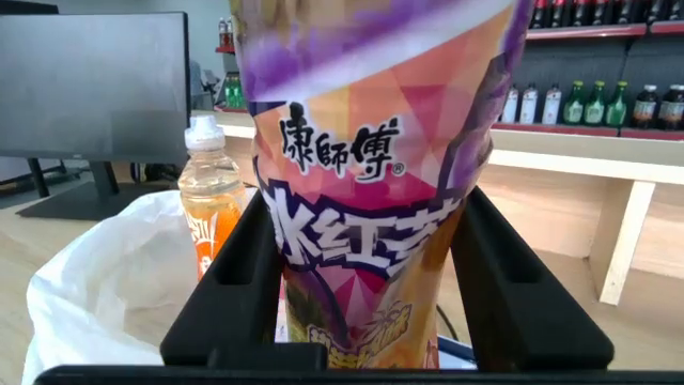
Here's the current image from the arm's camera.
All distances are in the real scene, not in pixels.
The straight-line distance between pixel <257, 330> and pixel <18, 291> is 62.1 cm.
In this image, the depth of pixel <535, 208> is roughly 52.9 cm.
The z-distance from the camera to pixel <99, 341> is 32.2 cm.
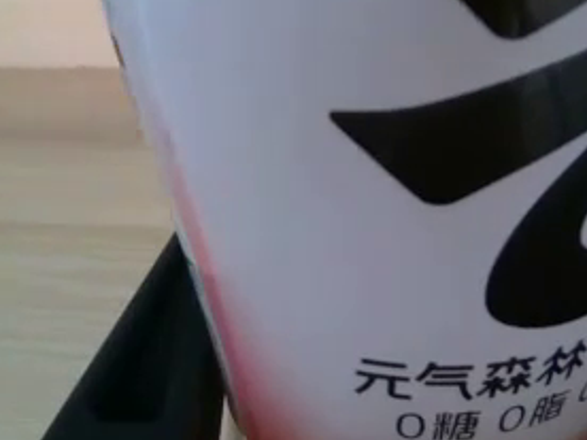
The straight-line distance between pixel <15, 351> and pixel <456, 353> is 26.8 cm.
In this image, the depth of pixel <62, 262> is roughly 35.2 cm.
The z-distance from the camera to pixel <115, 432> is 7.9 cm.
